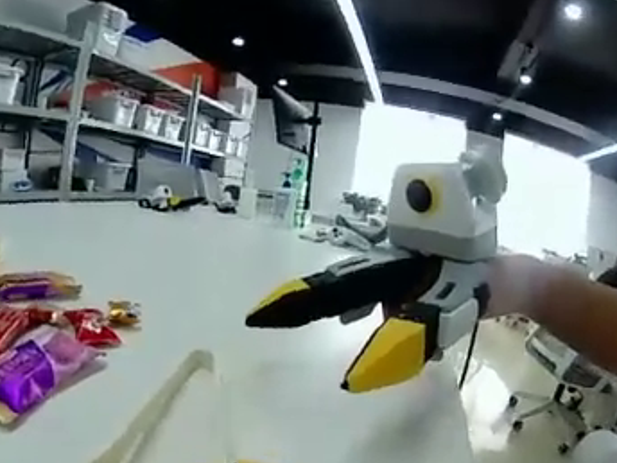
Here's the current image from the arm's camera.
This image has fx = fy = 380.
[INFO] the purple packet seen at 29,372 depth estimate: 5.4 inches
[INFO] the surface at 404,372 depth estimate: 7.0 inches
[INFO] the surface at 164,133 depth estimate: 128.8 inches
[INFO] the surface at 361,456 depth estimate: 6.5 inches
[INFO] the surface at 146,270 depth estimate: 16.9 inches
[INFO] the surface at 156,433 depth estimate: 5.7 inches
